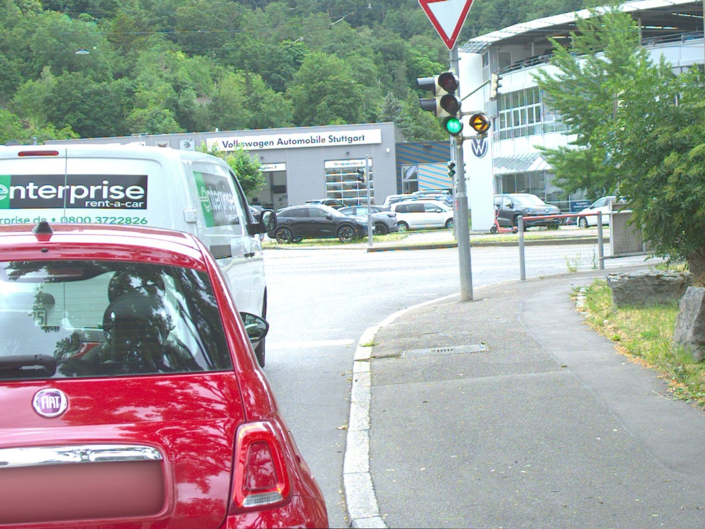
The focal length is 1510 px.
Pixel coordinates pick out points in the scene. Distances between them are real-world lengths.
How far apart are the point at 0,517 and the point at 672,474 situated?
470 cm

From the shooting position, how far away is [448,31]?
1937cm

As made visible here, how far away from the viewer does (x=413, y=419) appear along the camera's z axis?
403 inches

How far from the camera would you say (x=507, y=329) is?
15450mm

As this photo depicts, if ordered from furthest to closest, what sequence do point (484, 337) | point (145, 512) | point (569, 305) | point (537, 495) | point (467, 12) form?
point (467, 12)
point (569, 305)
point (484, 337)
point (537, 495)
point (145, 512)

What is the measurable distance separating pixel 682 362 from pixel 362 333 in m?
6.97

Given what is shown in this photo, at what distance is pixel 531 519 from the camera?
23.1ft

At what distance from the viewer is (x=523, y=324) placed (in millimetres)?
15825

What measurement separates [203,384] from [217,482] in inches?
11.8

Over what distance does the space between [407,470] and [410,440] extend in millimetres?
908

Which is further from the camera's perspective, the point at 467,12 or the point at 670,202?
the point at 467,12

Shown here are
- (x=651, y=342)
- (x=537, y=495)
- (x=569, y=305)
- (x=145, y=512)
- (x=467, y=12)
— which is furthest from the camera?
(x=467, y=12)

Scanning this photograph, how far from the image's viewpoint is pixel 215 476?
13.5 feet

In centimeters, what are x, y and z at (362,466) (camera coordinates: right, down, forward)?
(6, 114, 859)

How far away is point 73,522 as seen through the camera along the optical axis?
4.07 metres

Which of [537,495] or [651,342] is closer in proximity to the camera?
[537,495]

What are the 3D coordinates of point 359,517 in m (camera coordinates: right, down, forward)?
(0.03, 1.22, 7.30)

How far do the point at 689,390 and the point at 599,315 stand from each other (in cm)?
565

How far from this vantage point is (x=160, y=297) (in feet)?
13.6

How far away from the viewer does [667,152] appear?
18.2 metres

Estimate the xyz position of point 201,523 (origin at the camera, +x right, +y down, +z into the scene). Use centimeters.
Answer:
(-41, 69, 406)

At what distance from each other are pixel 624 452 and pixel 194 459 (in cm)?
489

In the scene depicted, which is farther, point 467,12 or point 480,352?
point 467,12
